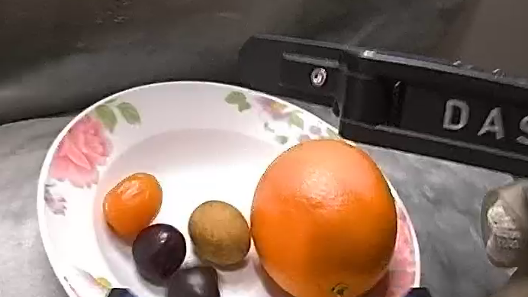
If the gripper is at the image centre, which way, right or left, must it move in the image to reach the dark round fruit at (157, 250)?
left
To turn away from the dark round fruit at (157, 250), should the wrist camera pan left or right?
right
